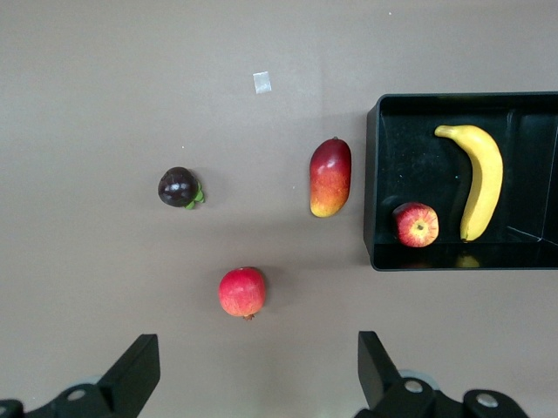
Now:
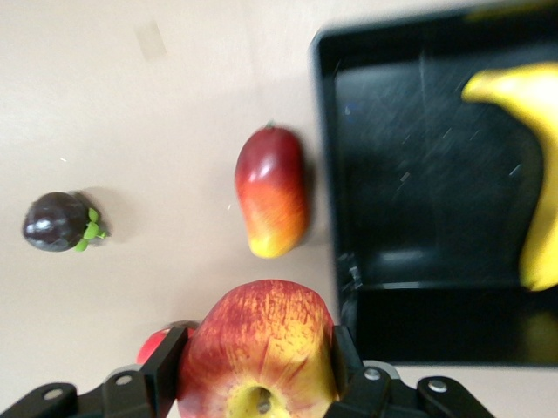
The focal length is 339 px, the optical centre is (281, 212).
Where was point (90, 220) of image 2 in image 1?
[199, 188]
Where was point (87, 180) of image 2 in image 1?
[197, 162]
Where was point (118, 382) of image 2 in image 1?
on the gripper
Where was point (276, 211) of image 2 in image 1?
[336, 185]
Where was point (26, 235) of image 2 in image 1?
[162, 192]
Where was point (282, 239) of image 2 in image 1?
[333, 205]
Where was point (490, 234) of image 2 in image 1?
[444, 212]
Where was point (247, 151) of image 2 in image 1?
[320, 151]
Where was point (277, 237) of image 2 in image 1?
[331, 204]
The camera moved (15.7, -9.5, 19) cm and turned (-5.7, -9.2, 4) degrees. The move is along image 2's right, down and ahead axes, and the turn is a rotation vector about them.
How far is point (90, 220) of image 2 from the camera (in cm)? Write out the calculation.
Same point in image 1: (199, 188)
Lens distortion: small
Without the rotation = (199, 188) rotated by (5.7, 9.2, -4) degrees = (252, 159)
Disparity in x = 252 − 90 = 162 px
Pixels from centre = 252 − 281 = -29 px
Depth = (focal length × move right − pixels from centre × move ahead) / disparity = (339 × 15.7 − (-29) × 19) / 162 = (5322.3 − (-551)) / 162 = 5873.3 / 162 = 36.3 cm
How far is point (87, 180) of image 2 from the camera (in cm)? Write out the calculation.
Same point in image 1: (197, 162)
Lens distortion: small
Without the rotation = (197, 162) rotated by (5.7, 9.2, -4) degrees = (248, 133)
Disparity in x = 248 − 87 = 161 px
Pixels from centre = 248 − 281 = -33 px
Depth = (focal length × move right − pixels from centre × move ahead) / disparity = (339 × 15.7 − (-33) × 19) / 161 = (5322.3 − (-627)) / 161 = 5949.3 / 161 = 37.0 cm
